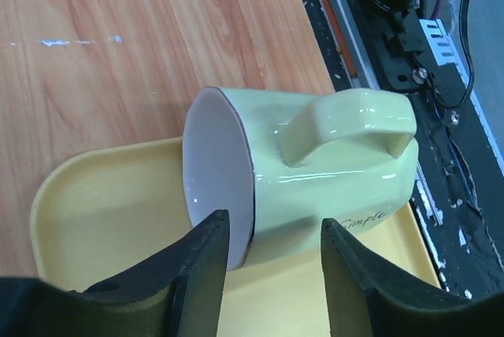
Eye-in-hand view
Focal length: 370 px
What gripper opening do I need for the cup at (286,160) (mm)? Answer in JSON.
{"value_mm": 71}

Checking: how far is the yellow tray at (109,210) from my camera right now (mm)? Answer in JSON.
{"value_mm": 185}

Give the true size of the cup at (286,160) along its longest axis. (in mm) Answer in JSON.
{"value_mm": 120}

Estimate how far from the lens the cup at (286,160) is. (in mm) Answer in JSON.
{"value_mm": 139}

